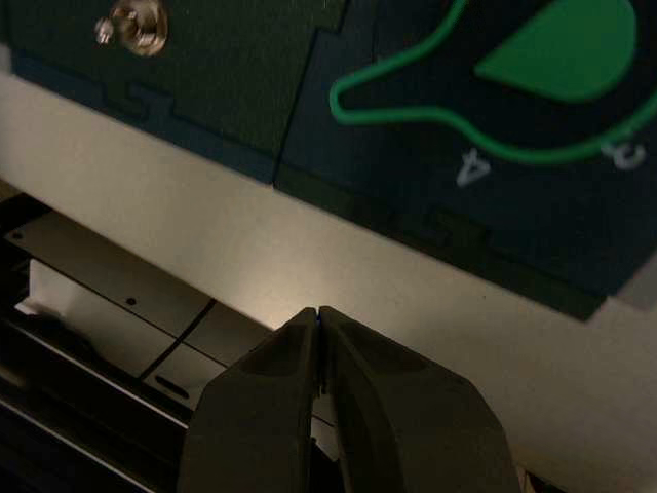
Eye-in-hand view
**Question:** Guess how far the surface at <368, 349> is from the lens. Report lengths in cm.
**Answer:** 10.2 cm

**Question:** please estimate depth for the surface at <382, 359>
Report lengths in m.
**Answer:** 0.096 m

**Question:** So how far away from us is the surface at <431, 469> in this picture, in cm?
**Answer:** 7.0 cm

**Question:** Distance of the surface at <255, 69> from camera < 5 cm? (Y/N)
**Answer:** N

